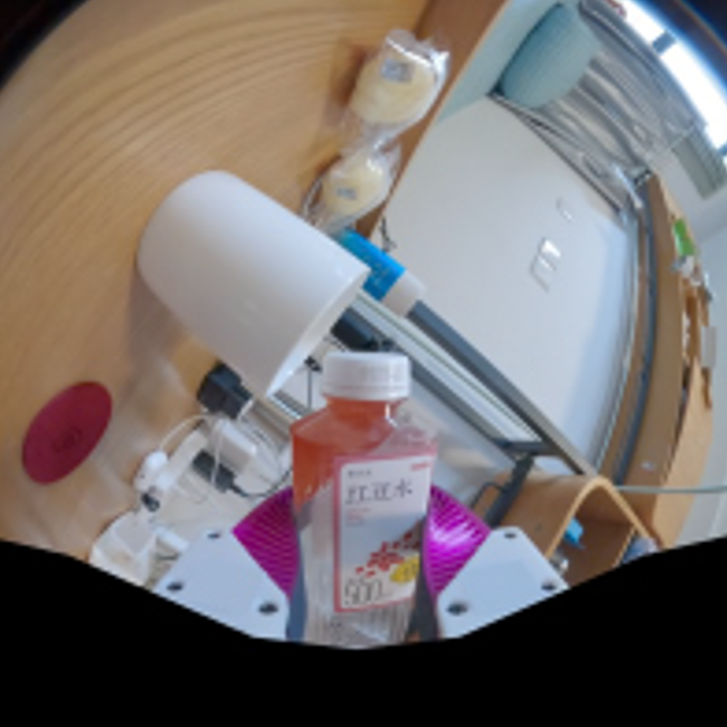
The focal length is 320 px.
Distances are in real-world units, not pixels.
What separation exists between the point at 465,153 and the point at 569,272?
476 mm

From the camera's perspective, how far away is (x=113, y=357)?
14.2 cm

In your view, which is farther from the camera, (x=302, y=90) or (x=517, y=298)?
(x=517, y=298)

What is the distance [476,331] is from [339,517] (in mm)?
644

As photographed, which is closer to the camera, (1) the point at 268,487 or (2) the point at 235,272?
(2) the point at 235,272

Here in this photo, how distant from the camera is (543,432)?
427mm

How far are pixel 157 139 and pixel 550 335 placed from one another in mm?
875

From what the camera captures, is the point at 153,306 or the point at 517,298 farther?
the point at 517,298

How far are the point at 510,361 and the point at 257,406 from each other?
1.824 feet

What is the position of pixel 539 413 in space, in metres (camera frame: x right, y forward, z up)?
(0.260, 0.425, -0.075)

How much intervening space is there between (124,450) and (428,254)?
0.667 metres

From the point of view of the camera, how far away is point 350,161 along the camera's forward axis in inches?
7.66

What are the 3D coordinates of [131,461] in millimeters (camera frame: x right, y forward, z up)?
(-237, 258, -103)

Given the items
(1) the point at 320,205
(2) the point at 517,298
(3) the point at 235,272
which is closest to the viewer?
(3) the point at 235,272

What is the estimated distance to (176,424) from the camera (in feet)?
1.092

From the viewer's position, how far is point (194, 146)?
94 millimetres

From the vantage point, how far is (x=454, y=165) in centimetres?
76.4

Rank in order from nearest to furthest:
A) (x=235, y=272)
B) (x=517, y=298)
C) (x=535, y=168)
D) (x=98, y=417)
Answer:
(x=235, y=272)
(x=98, y=417)
(x=517, y=298)
(x=535, y=168)

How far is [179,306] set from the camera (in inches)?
4.59

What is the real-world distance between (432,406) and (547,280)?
20.37 inches

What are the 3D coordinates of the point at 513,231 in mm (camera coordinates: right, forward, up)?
(416, 773, 360)

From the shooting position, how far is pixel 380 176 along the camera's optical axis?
0.216m

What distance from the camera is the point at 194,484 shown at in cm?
48.7
